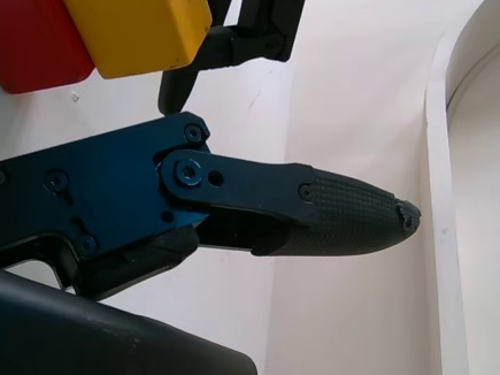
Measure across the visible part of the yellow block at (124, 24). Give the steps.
True size ~ 5.9 cm
Endpoints: (76, 24), (209, 24)
Size in pixels = 209 - 76 = 133 px
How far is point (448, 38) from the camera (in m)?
0.735
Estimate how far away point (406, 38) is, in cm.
86.5
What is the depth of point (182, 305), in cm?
40.2
